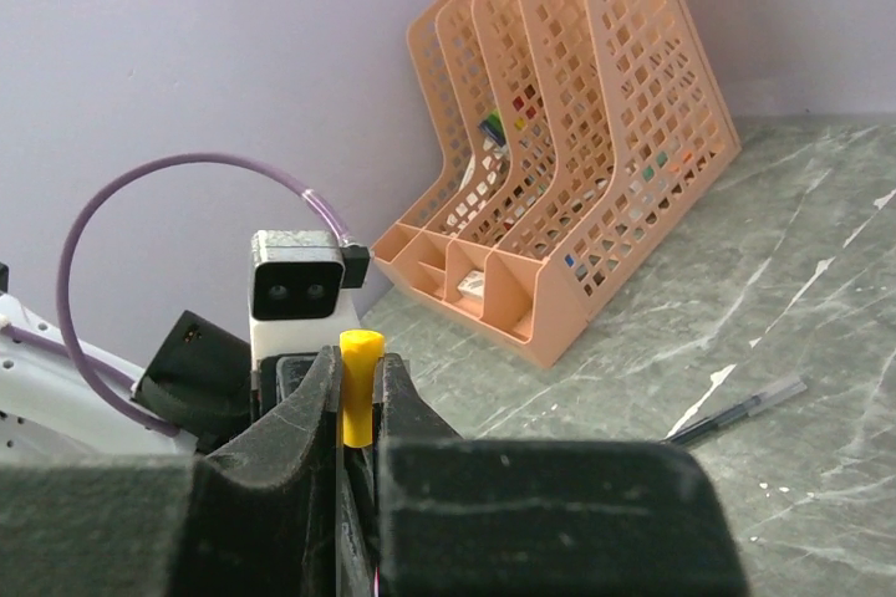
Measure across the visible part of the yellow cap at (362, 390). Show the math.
Physical size ≈ 3.1 cm
Endpoints: (362, 330), (362, 447)
Size in the image = 447 − 330 = 117 px
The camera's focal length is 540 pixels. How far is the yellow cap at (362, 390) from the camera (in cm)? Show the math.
Distance from the camera = focal length × physical size / size in the image = 540 × 3.1 / 117 = 14.3 cm
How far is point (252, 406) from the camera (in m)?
0.263
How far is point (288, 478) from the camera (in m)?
0.067
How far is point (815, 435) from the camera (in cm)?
34.2
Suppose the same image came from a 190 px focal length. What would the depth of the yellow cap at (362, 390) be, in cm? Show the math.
Distance from the camera = focal length × physical size / size in the image = 190 × 3.1 / 117 = 5.0 cm
